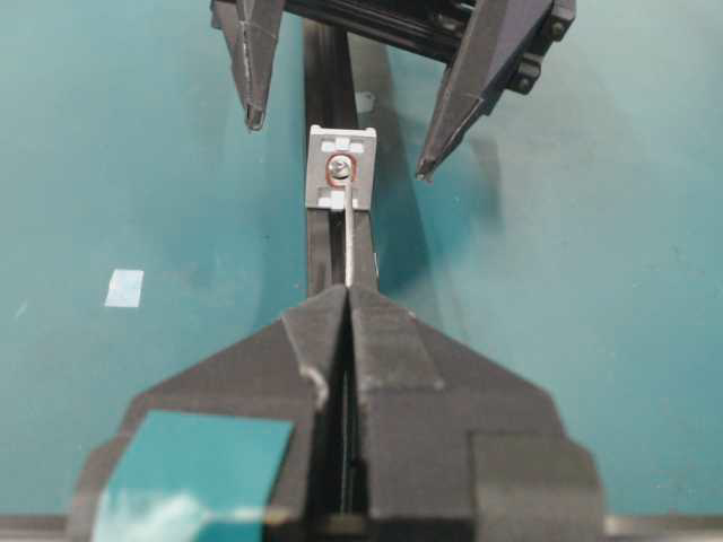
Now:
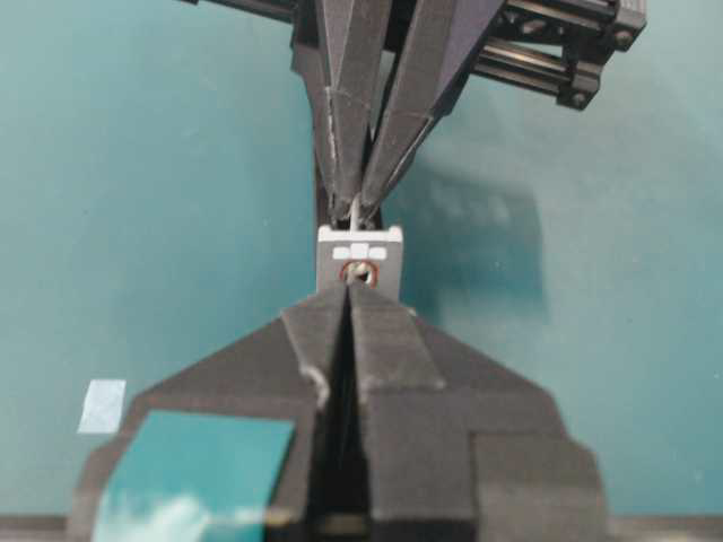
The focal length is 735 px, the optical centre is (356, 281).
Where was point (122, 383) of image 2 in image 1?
[141, 272]
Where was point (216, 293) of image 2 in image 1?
[220, 214]
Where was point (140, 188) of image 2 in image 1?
[156, 136]
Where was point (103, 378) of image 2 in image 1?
[124, 269]
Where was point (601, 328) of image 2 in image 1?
[544, 253]
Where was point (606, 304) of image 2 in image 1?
[549, 237]
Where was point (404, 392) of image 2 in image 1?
on the gripper
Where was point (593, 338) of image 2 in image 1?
[537, 260]
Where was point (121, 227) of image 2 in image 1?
[139, 164]
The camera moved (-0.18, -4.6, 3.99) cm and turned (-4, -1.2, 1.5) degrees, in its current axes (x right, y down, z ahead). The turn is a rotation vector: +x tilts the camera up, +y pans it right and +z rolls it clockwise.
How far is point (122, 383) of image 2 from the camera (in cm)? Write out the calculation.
Match in image 1: (141, 272)
Lens distortion: small
With the camera's turn undone = (141, 272) rotated by (4, 1.2, -1.5) degrees = (156, 226)
Parallax in y = 226 - 383 = -157 px
Pixels from centre = 226 - 281 = -55 px
Depth = (focal length * move down - pixels from centre * move ahead) / parallax = (735 * (-4.6) - (-55) * 3.99) / (-157) = (-3381 - (-219.45)) / (-157) = -3161.55 / (-157) = 20.1 cm
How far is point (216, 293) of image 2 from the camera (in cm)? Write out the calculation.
Match in image 1: (220, 214)
Lens distortion: small
With the camera's turn undone = (220, 214) rotated by (4, 1.2, -1.5) degrees = (232, 166)
Parallax in y = 166 - 293 = -127 px
Pixels from centre = 166 - 281 = -115 px
Depth = (focal length * move down - pixels from centre * move ahead) / parallax = (735 * (-4.6) - (-115) * 3.99) / (-127) = (-3381 - (-458.85)) / (-127) = -2922.15 / (-127) = 23.0 cm
